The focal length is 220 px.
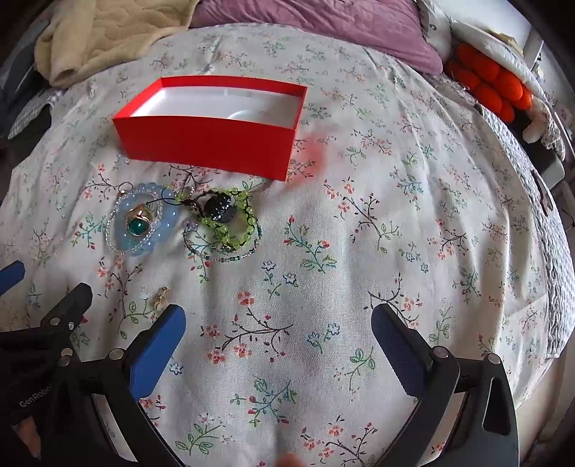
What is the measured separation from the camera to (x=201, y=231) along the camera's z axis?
0.169 metres

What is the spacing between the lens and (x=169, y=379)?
0.375ft

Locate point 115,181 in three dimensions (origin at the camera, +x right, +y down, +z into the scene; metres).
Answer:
(-0.173, -0.064, 0.177)

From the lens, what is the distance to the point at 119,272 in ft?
0.471

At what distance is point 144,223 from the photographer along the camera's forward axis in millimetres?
161

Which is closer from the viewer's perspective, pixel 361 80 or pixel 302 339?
pixel 302 339

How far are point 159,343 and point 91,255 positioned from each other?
0.141m

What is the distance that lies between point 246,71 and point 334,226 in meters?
0.313

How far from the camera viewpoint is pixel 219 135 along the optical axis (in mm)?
159

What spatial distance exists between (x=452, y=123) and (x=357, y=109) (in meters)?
0.238

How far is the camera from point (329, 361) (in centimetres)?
13.2

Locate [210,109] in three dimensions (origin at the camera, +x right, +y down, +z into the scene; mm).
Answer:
(-72, -136, 186)

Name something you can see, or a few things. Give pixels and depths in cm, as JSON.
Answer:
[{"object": "jewelry", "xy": [169, 217], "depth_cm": 17.0}, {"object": "box", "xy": [212, 142], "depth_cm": 16.6}]

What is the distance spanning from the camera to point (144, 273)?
145mm

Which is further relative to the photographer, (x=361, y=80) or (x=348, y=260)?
(x=361, y=80)

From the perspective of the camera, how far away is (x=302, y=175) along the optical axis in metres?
0.199

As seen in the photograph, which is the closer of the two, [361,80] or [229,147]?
[229,147]

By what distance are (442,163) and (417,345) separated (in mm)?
296
